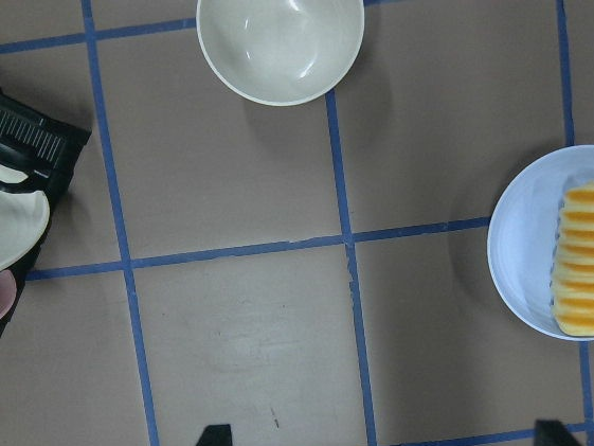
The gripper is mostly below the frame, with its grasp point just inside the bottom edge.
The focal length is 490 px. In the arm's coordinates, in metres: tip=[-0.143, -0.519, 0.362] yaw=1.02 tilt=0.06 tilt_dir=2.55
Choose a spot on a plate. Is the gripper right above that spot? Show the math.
Plate: at (518, 254)
Spot straight below the gripper: (355, 291)
Gap right in the picture ≈ 0.173 m
Gap up in the picture ≈ 0.037 m
Picture right, in the arm's axes = (cos(yaw), sin(yaw)) = (cos(1.02), sin(1.02)) = (0.523, 0.852)
Picture up, in the arm's axes = (-sin(yaw), cos(yaw)) = (-0.852, 0.523)
Move = gap right × picture right + gap up × picture up = 0.173 × (0.523, 0.852) + 0.037 × (-0.852, 0.523) = (0.059, 0.167) m
Goal = tip + move = (-0.143, -0.519) + (0.059, 0.167) = (-0.084, -0.352) m
Length of the move = √(0.059² + 0.167²) = 0.177 m
Lined up (within 0.02 m)? 0.177 ≥ 0.02, so no
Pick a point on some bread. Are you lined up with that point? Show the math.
Bread: at (590, 273)
Spot straight below the gripper: (355, 291)
Gap right in the picture ≈ 0.229 m
Gap up in the picture ≈ 0.019 m
Picture right, in the arm's axes = (cos(yaw), sin(yaw)) = (cos(1.02), sin(1.02)) = (0.523, 0.852)
Picture up, in the arm's axes = (-sin(yaw), cos(yaw)) = (-0.852, 0.523)
Move = gap right × picture right + gap up × picture up = 0.229 × (0.523, 0.852) + 0.019 × (-0.852, 0.523) = (0.104, 0.205) m
Goal = tip + move = (-0.143, -0.519) + (0.104, 0.205) = (-0.039, -0.314) m
Length of the move = √(0.104² + 0.205²) = 0.230 m
Lined up (within 0.02 m)? 0.230 ≥ 0.02, so no
